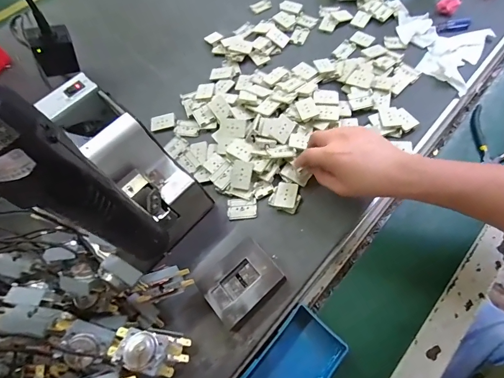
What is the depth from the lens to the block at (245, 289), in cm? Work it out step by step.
Edges: (209, 305), (270, 257)
Real size across the view ≈ 9.0 cm
Apparent size = √((270 − 209)² + (305 − 257)²) = 78 px
Focal length ≈ 330 px
Distance = focal length × real size ÷ apparent size = 330 × 9.0 ÷ 78 = 38.1 cm
